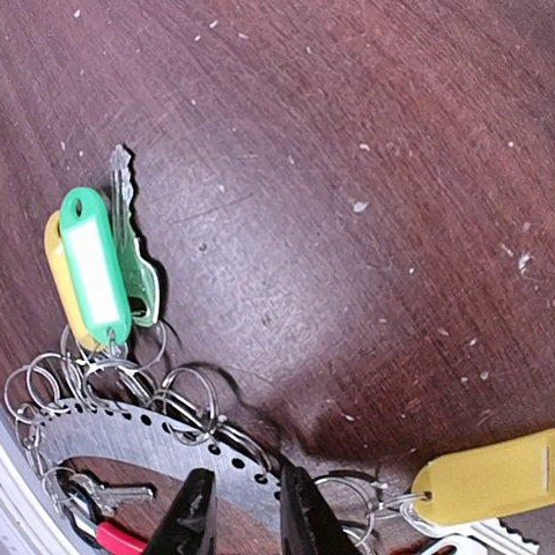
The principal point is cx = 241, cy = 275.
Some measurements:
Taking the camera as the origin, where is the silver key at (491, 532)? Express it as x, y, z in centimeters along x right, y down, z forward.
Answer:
(7.3, 7.5, 8.0)
